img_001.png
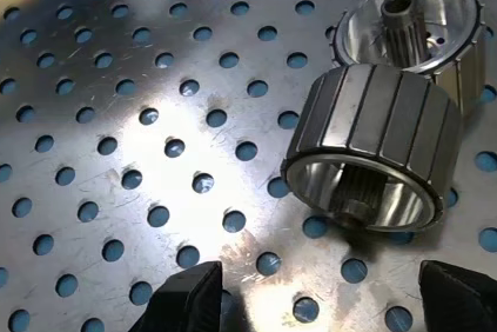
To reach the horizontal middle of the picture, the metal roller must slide left.
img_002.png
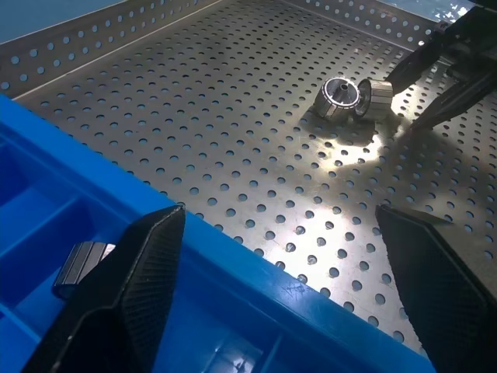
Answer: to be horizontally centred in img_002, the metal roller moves left.
